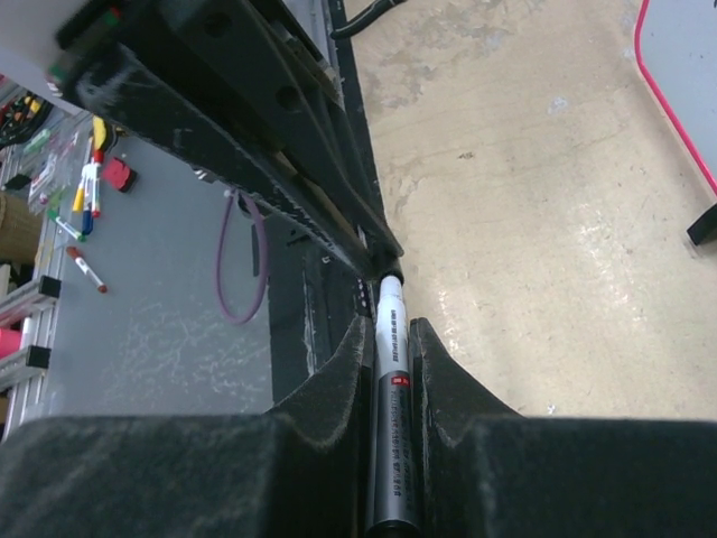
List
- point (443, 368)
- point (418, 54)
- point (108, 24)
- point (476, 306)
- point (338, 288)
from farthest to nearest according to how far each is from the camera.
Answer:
point (418, 54)
point (338, 288)
point (476, 306)
point (108, 24)
point (443, 368)

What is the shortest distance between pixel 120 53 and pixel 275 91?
1.79 inches

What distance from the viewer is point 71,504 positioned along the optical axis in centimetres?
3.2

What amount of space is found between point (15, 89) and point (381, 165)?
1.25m

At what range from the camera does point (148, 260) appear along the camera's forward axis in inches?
25.53

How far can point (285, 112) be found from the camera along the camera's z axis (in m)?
0.17

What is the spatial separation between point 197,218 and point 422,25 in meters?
0.35

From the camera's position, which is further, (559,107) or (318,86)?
(559,107)

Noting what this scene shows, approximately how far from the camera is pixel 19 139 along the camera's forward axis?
117.1 centimetres

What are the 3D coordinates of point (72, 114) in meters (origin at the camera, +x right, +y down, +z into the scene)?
(-0.602, -0.325, 1.075)

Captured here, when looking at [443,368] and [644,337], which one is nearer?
[443,368]

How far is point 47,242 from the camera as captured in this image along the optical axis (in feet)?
2.72

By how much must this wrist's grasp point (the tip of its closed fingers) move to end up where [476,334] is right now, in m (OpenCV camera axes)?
(0.083, 0.024, 0.230)

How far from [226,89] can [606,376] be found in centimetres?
29.0

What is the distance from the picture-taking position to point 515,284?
37.2 centimetres

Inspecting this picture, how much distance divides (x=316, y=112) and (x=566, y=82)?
0.977 ft

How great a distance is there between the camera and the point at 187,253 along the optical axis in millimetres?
607

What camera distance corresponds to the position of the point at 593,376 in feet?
1.05

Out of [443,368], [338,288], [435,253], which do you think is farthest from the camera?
[338,288]

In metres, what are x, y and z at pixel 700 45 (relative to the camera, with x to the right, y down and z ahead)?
(0.207, -0.136, 0.277)

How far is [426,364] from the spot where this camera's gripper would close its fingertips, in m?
0.04

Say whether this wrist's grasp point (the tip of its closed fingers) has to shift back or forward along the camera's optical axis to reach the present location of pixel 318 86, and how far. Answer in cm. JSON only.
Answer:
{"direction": "forward", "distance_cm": 5.7}

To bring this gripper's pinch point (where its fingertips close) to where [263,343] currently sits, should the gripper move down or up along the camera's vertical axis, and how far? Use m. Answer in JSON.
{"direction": "down", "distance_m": 0.046}

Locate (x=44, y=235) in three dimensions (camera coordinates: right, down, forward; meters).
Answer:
(-0.522, -0.055, 0.850)

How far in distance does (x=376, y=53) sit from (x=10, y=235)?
2489 mm

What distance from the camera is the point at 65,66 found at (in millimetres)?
151

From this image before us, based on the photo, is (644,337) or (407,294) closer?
(644,337)
